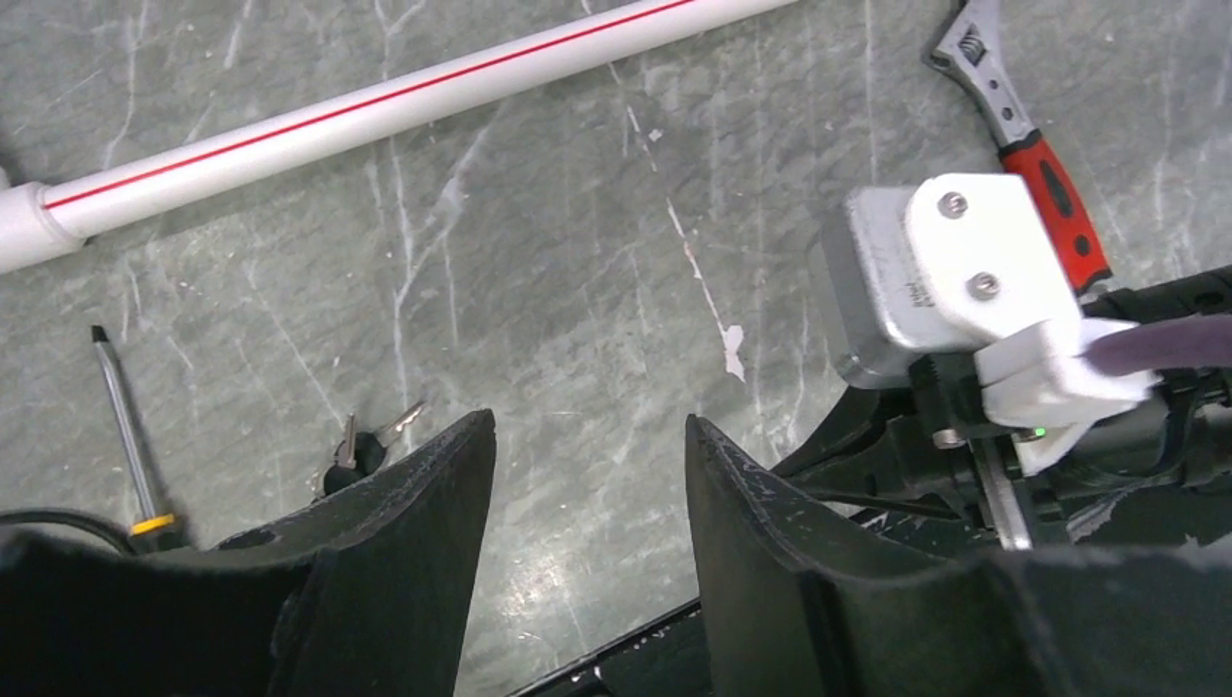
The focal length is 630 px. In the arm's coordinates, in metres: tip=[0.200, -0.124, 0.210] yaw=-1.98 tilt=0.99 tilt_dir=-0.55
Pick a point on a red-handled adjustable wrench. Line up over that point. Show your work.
Red-handled adjustable wrench: pixel (963, 51)
Where the gripper would land: (531, 413)
Offset right in the picture ≈ 0.263 m
Offset up in the picture ≈ 0.226 m
Picture right, in the arm's axes = (cos(yaw), sin(yaw)) = (cos(-1.98), sin(-1.98)) = (-0.398, -0.917)
Picture up, in the arm's axes = (-sin(yaw), cos(yaw)) = (0.917, -0.398)
Move = offset right × picture right + offset up × picture up = 0.263 × (-0.398, -0.917) + 0.226 × (0.917, -0.398) = (0.103, -0.331) m
New position = tip + move = (0.200, -0.124) + (0.103, -0.331) = (0.303, -0.455) m
Distance to move = √(0.103² + (-0.331)²) = 0.347 m
Lined up already (within 0.02 m)? 0.347 ≥ 0.02, so no
